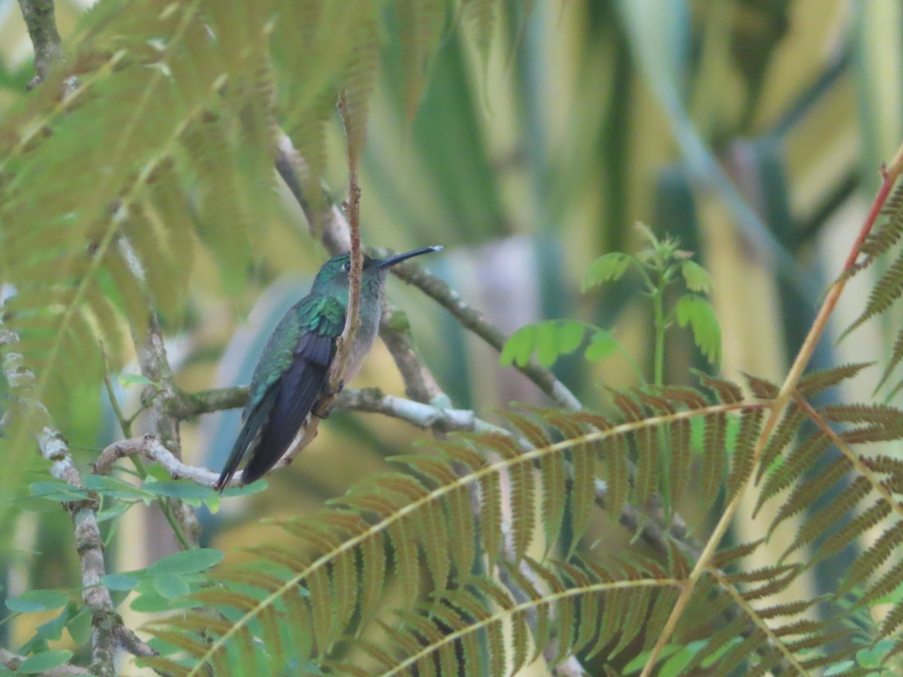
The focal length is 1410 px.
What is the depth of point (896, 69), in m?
0.589
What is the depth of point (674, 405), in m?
0.301
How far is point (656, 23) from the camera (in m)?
0.707
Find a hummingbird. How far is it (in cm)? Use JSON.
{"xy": [305, 361], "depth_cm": 49.0}
